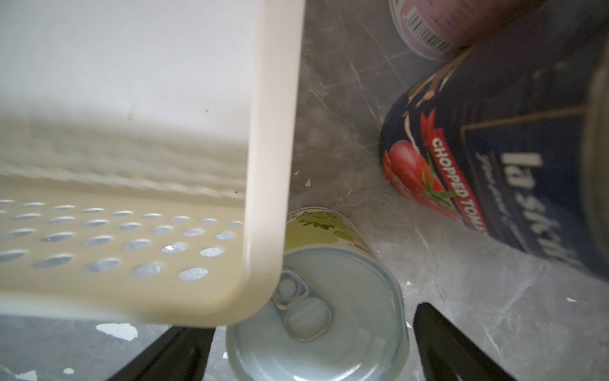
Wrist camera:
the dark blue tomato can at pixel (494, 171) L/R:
Right.
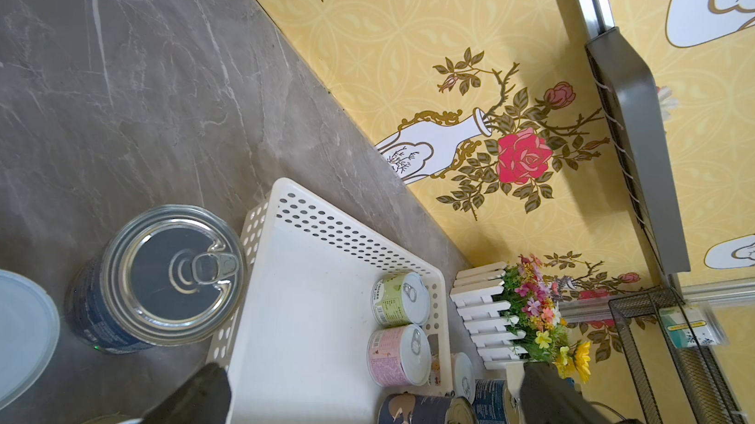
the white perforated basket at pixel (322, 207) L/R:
Left.
